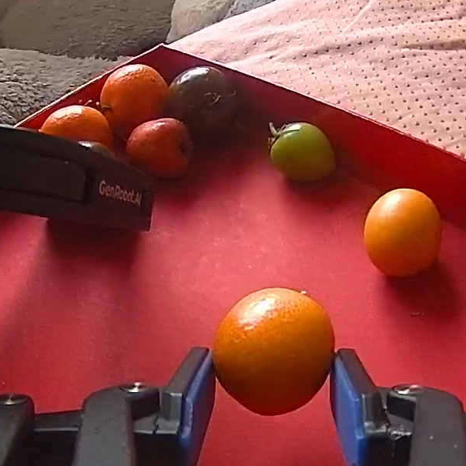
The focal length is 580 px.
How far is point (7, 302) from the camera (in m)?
0.24
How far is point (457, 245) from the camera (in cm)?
23.1
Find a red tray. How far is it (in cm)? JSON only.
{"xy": [62, 310], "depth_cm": 23.3}
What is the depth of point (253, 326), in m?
0.14
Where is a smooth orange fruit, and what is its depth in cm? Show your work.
Pixel: (276, 341)
Edges: (238, 401), (309, 298)
Size in pixels = sqrt((309 - 238)^2 + (401 - 298)^2) = 125 px
True size: about 3.1 cm
Depth = focal length * true size / size in pixels = 580 * 3.1 / 125 = 14.4 cm
